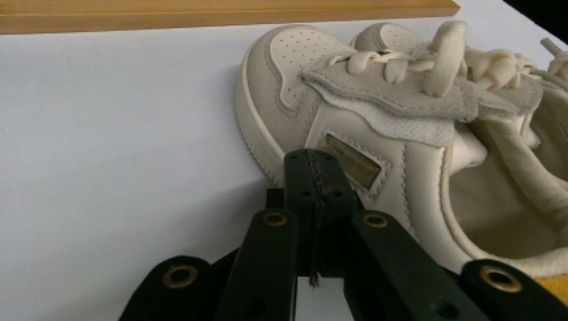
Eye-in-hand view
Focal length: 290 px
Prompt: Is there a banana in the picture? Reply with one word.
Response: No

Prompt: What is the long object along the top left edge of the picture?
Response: It is a light brown strip that looks like wood.

Prompt: Give me the direct distance from the small gold-framed label at [351, 163] to the spot at pixel [48, 218]. Measure in mm. A rough figure will do.
Response: 108 mm

Prompt: What's the spatial distance between the spot at pixel [334, 205] and the spot at pixel [113, 138] (mm)? A rough figure will do.
Response: 101 mm

Prompt: Tell me if the spot at pixel [334, 205] is nearer to the camera than 100 mm. Answer yes or no.
Response: yes

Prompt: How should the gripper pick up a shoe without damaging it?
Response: Grip the side of the shoe gently and lift it slowly so the material isn't crushed or scratched.

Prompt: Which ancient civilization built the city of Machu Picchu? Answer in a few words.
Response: The Inca

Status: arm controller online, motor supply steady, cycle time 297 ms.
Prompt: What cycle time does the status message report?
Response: The reported cycle time is 297 ms.

Prompt: Estimate how far from the lens the spot at pixel [172, 56] is. Measure in mm. A rough figure will do.
Response: 162 mm

